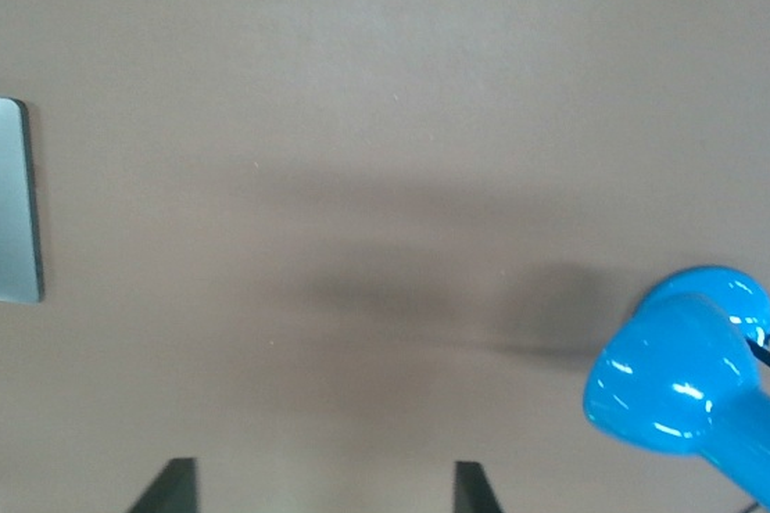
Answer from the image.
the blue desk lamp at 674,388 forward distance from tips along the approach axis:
15.2 centimeters
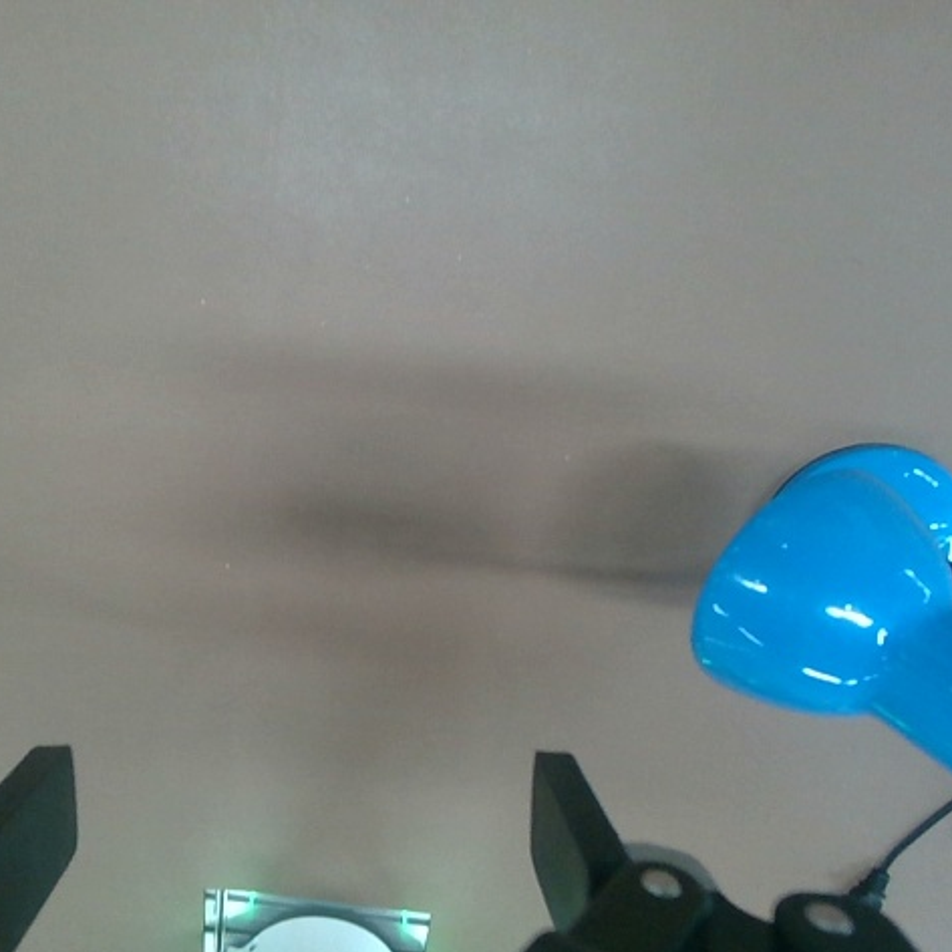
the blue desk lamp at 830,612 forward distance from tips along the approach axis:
14.0 centimeters
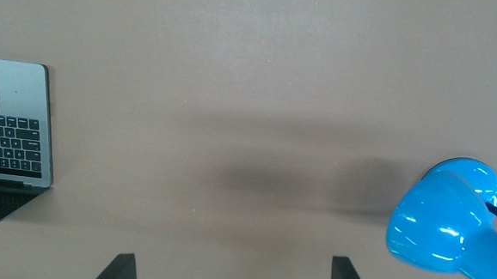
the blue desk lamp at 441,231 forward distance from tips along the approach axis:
15.1 centimeters
